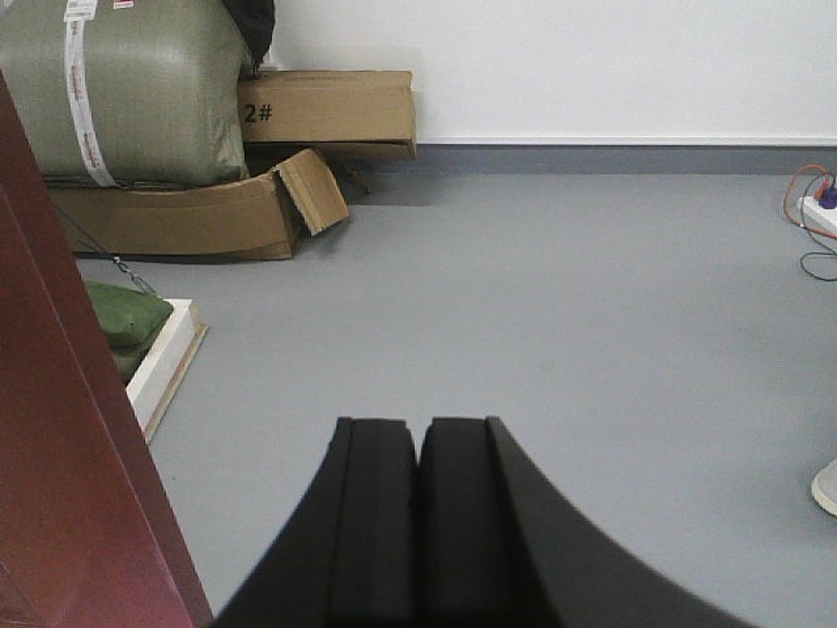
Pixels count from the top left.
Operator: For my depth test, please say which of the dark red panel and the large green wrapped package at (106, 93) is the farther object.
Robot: the large green wrapped package
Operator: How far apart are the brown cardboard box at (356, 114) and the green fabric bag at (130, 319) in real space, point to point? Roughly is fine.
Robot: 34 inches
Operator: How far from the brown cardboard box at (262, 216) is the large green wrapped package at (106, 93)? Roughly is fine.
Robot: 18 inches
